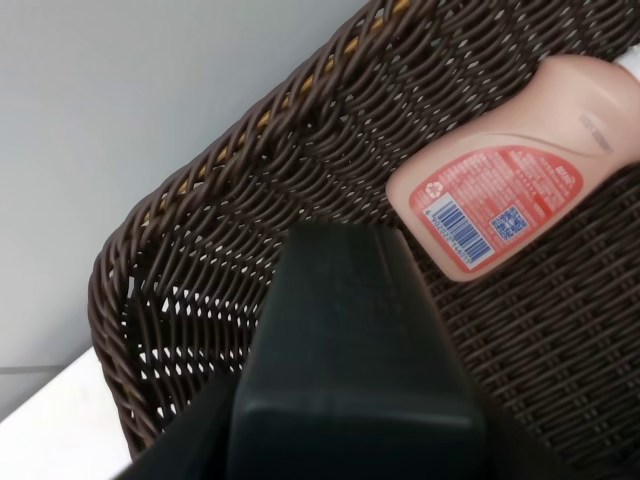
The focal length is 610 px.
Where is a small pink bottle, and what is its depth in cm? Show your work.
Pixel: (483, 190)
Edges: (501, 106), (574, 206)
Apparent size = sqrt((574 - 501)**2 + (206 - 106)**2) = 124 px
True size ~ 4.6 cm
Distance from the camera = focal length * true size / apparent size = 610 * 4.6 / 124 = 22.6 cm
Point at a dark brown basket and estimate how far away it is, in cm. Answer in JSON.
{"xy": [545, 330], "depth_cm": 26.0}
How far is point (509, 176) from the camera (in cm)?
22.2
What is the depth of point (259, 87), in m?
0.29
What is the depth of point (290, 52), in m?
0.29
